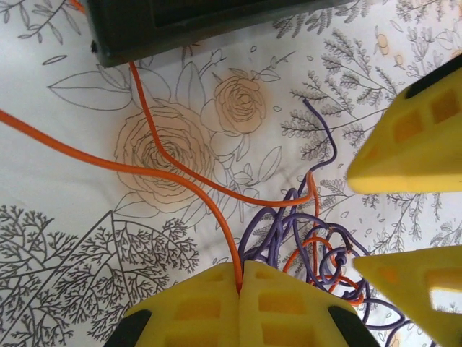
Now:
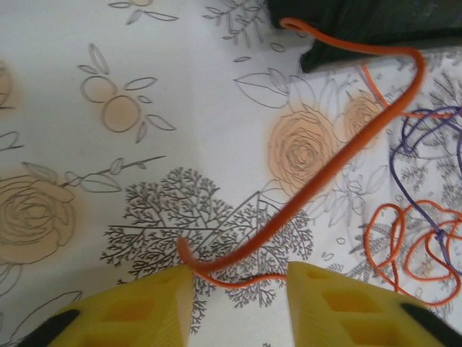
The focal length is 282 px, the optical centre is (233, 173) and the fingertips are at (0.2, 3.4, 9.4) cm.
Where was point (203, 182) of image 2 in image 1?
[27, 216]
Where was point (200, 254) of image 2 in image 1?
[41, 301]
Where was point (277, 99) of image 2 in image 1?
[116, 99]
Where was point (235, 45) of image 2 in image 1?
[40, 44]
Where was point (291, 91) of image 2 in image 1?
[134, 86]
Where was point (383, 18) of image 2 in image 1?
out of view
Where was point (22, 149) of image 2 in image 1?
out of view
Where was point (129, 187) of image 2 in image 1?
out of view
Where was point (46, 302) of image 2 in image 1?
out of view
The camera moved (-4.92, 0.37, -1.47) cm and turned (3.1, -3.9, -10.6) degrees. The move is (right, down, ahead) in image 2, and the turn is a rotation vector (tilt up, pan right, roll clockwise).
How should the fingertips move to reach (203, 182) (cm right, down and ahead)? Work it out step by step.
Same point in image 1: (27, 216)
Lens distortion: small
Without the rotation = (27, 216) rotated by (-3.1, 3.9, 10.6) degrees = (48, 194)
Parallax in x = 48 - 203 = -155 px
Pixels from centre = 48 - 233 = -185 px
Depth = (focal length × move right - pixels from centre × move ahead) / parallax = (282 × (-4.92) - (-185) × (-1.47)) / (-155) = (-1387.44 - 271.95) / (-155) = -1659.39 / (-155) = 10.7 cm
Right of the camera = (x - centre x) × depth / focal length = (203 - 233) × 10.7 / 282 = -1.1 cm
Down from the camera = (y - centre y) × depth / focal length = (182 - 173) × 10.7 / 282 = 0.3 cm
From the fingertips = (right, down, depth) - fingertips = (-1.1, 0.3, 10.7) - (0.2, 3.4, 9.4) = (-1.3, -3.1, 1.3) cm
Between the fingers? no
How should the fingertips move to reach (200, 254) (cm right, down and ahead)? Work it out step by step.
Same point in image 1: (41, 301)
Lens distortion: small
Without the rotation = (41, 301) rotated by (-3.1, 3.9, 10.6) degrees = (43, 278)
Parallax in x = 43 - 200 = -157 px
Pixels from centre = 43 - 233 = -190 px
Depth = (focal length × move right - pixels from centre × move ahead) / parallax = (282 × (-4.92) - (-190) × (-1.47)) / (-157) = (-1387.44 - 279.3) / (-157) = -1666.74 / (-157) = 10.6 cm
Right of the camera = (x - centre x) × depth / focal length = (200 - 233) × 10.6 / 282 = -1.2 cm
Down from the camera = (y - centre y) × depth / focal length = (254 - 173) × 10.6 / 282 = 3.0 cm
From the fingertips = (right, down, depth) - fingertips = (-1.2, 3.0, 10.6) - (0.2, 3.4, 9.4) = (-1.4, -0.4, 1.2) cm
Between the fingers? maybe
